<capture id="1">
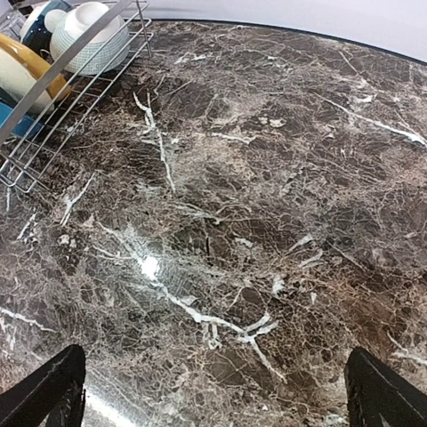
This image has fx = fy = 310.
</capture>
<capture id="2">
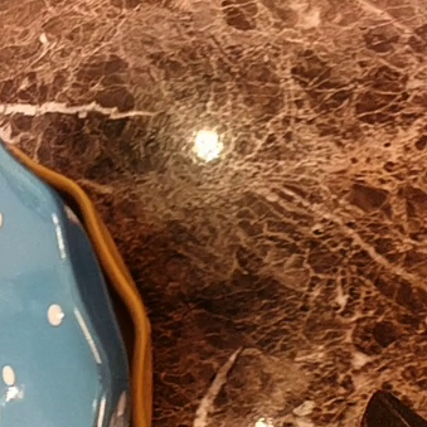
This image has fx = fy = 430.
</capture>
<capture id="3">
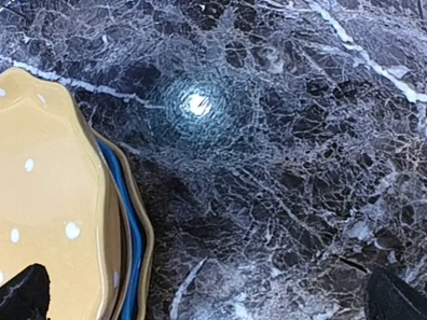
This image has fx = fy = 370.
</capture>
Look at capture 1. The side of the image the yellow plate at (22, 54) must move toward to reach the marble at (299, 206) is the right.
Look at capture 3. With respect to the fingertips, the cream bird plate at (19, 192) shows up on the left side of the frame.
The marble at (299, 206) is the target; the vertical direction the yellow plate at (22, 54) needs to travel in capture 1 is down.
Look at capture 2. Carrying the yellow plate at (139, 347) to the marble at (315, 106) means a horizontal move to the right in the frame.
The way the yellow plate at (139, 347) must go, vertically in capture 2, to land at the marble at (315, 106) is up.
